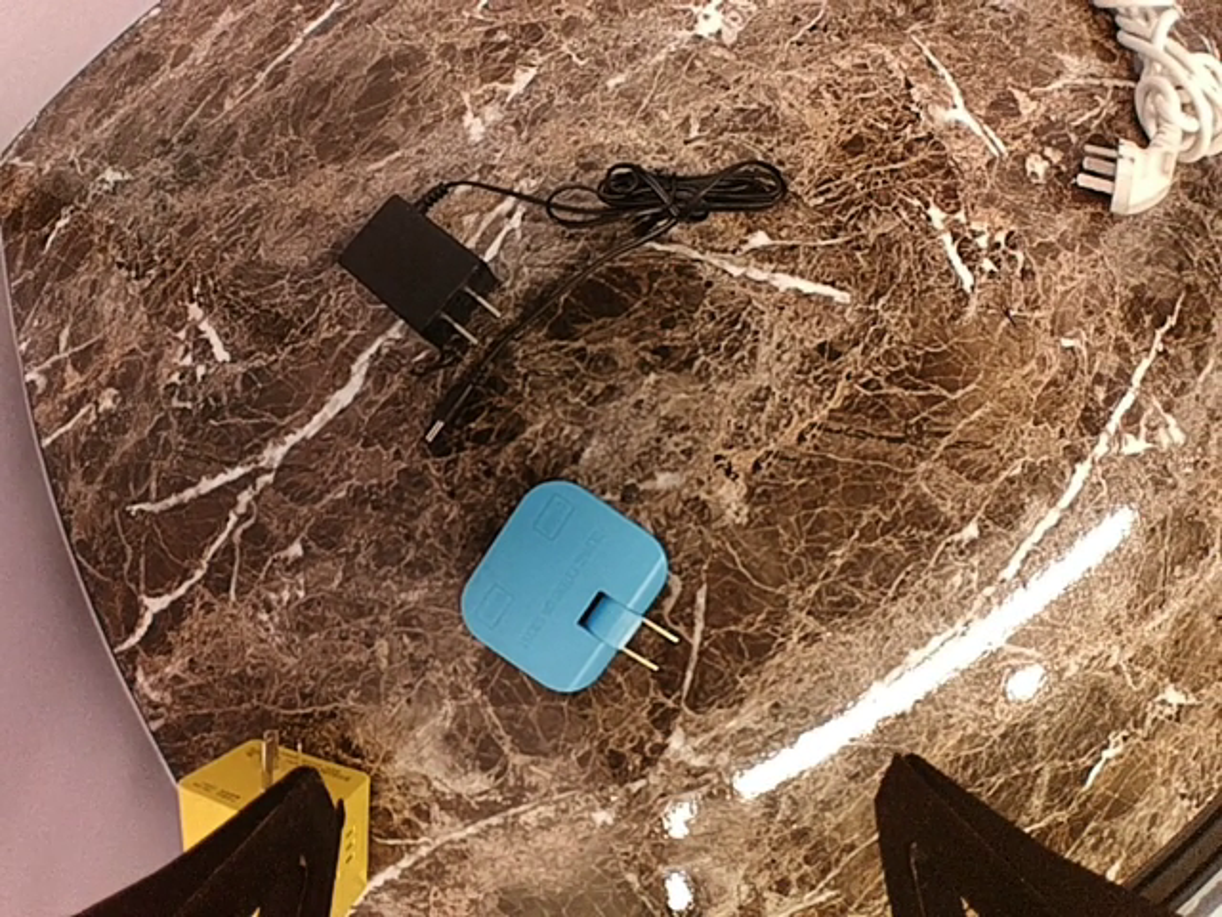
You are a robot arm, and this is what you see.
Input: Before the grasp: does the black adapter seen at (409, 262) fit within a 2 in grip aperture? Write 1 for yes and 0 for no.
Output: 1
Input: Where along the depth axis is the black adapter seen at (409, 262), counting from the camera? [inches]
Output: 8.8
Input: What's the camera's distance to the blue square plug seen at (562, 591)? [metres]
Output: 0.221
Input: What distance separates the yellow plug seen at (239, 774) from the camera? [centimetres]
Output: 20.8
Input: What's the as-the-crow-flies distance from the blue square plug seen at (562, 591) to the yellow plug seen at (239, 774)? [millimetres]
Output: 149
